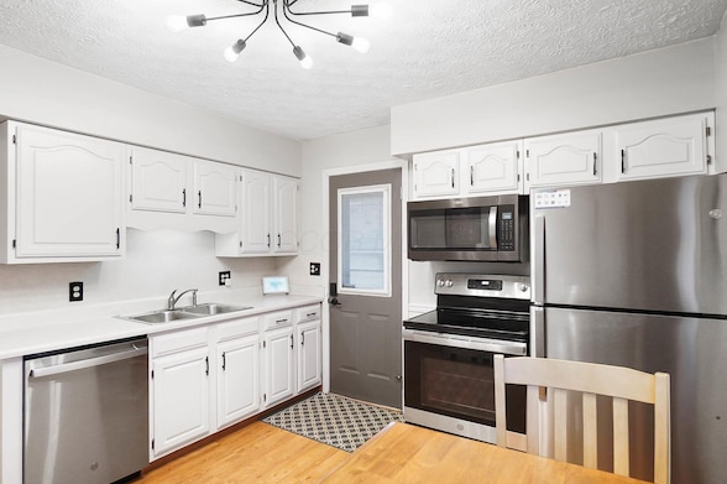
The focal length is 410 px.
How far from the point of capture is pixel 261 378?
125 inches

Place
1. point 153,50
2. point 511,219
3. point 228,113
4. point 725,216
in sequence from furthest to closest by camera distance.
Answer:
1. point 228,113
2. point 511,219
3. point 153,50
4. point 725,216

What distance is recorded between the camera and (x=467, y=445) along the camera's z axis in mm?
1245

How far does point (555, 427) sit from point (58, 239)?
2591 mm

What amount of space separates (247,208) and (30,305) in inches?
63.7

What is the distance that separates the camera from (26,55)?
7.03 ft

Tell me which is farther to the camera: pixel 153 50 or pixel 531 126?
pixel 531 126

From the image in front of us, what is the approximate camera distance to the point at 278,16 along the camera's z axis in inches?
73.4

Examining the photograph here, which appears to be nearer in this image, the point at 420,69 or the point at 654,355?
the point at 654,355

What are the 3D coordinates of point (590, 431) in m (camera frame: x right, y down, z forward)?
(0.69, 0.57, 1.27)

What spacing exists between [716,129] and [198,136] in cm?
317

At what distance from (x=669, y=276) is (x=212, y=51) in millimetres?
2481

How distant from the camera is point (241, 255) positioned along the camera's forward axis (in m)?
3.47

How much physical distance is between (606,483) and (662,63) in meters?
2.18

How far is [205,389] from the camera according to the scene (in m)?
2.74

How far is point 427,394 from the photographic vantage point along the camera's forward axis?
2.62 m

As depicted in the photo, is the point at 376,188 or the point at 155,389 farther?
the point at 376,188

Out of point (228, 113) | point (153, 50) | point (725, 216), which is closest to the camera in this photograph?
point (725, 216)

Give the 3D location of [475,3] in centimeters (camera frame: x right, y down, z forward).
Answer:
(48, -102, 177)

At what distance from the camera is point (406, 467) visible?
1.12m

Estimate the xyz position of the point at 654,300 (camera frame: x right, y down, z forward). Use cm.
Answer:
(132, 26, 190)

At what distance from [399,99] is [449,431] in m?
2.21

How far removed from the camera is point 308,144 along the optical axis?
13.3 ft
